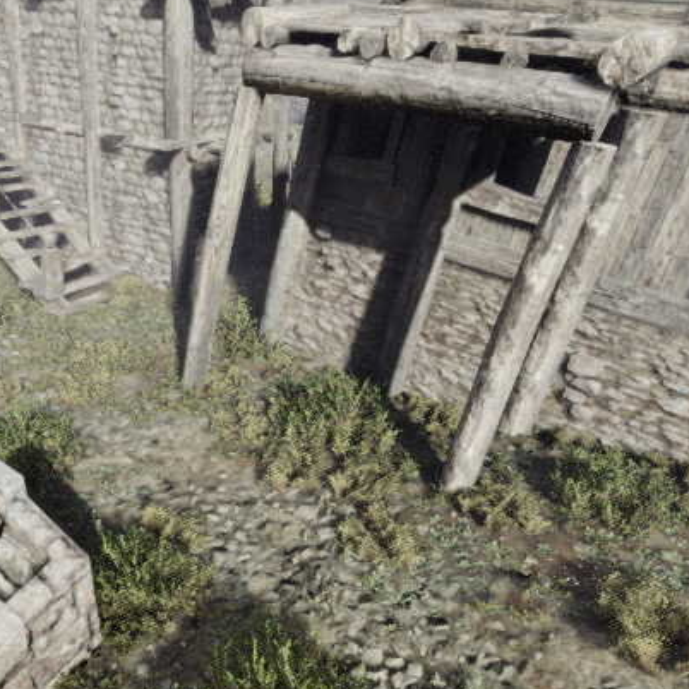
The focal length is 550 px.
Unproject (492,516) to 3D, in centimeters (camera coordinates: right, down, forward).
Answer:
(170, 206, 675)

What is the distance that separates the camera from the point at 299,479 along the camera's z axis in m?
7.62

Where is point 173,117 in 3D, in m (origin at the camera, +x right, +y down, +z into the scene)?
(-3.52, -4.60, 10.96)

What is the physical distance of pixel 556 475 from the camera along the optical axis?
7.47 metres

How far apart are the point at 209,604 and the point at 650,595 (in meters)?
4.32

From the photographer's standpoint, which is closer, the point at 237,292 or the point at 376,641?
the point at 376,641

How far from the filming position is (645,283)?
7.88m

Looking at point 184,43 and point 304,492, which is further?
point 184,43

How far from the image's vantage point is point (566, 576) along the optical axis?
6.09m

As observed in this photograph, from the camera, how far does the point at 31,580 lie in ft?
13.6

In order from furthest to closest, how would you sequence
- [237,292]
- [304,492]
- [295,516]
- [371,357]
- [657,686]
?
[237,292] > [371,357] > [304,492] > [295,516] > [657,686]

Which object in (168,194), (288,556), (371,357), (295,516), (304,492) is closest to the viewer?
(288,556)

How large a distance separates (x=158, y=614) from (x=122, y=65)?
10907 millimetres

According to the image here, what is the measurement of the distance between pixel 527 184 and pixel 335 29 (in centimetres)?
676

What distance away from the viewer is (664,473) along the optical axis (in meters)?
7.95

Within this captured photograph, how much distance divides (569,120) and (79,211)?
11.4 meters

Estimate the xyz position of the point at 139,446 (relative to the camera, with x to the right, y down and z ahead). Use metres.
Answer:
(-3.16, 1.56, 7.95)

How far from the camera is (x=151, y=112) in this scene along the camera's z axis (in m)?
11.4

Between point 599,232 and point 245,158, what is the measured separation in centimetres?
488

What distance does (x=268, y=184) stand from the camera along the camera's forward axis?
20797 millimetres

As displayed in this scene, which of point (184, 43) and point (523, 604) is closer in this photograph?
point (523, 604)

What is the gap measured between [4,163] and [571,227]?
41.3 ft

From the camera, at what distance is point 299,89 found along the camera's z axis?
727cm
